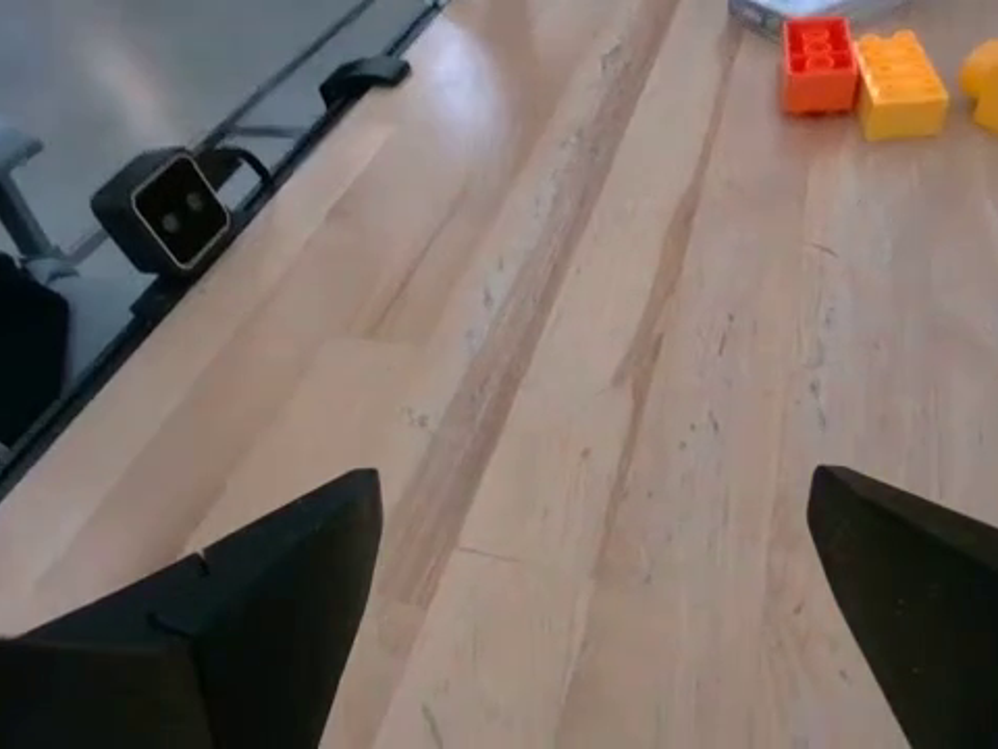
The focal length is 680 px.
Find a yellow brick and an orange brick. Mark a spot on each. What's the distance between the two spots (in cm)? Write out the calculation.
Yellow brick: at (903, 96), depth ≈ 30.5 cm
Orange brick: at (820, 69), depth ≈ 32.4 cm
Difference across the image ≈ 3.6 cm
Depth difference = 32.4 - 30.5 = 1.9 cm
Total distance = √(difference across the image² + depth difference²) = √(3.6² + 1.9²) = 4.1 cm
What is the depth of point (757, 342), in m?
0.250
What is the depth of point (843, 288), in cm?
26.1
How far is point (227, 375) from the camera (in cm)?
28.5
